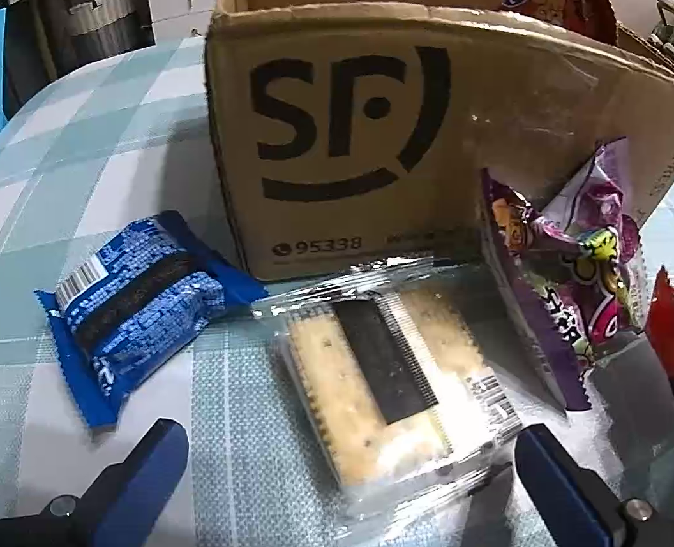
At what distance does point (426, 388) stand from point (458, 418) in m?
0.016

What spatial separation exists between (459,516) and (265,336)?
111 mm

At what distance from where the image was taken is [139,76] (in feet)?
1.235

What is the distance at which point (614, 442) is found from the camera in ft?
0.453

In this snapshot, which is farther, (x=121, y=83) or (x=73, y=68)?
(x=73, y=68)

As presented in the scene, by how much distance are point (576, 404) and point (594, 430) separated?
0.086ft

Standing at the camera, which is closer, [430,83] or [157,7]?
[430,83]

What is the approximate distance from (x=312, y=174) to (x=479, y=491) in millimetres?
136

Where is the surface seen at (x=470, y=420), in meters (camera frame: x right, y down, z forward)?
(0.047, 0.051, 0.126)

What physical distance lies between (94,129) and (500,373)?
0.378 meters

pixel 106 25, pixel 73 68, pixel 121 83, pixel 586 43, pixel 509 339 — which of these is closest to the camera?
pixel 586 43

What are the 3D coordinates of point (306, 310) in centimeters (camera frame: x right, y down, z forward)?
(-1.1, 1.4, 14.8)

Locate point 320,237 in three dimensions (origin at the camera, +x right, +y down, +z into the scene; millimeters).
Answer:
(-7, -15, 166)

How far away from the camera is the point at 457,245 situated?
185mm

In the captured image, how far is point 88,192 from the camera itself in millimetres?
239

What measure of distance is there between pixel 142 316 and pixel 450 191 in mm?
132

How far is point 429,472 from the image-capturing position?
0.118m

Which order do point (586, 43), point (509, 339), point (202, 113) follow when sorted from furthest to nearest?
point (202, 113) → point (509, 339) → point (586, 43)

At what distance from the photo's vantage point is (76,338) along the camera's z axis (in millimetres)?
133

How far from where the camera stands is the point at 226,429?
0.144 meters

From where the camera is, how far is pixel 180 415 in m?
0.146

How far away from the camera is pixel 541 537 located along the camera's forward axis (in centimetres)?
11.4

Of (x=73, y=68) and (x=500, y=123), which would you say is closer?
(x=500, y=123)
